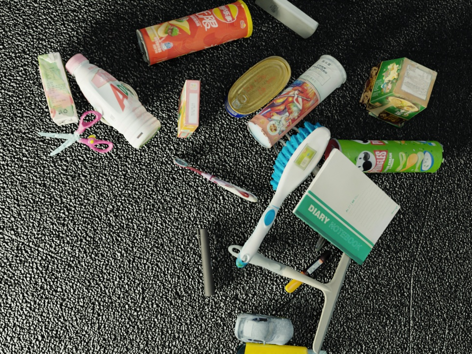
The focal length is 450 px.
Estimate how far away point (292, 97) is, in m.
0.87
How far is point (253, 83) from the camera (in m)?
0.88
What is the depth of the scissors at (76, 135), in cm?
82.4
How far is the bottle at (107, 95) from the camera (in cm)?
82.4
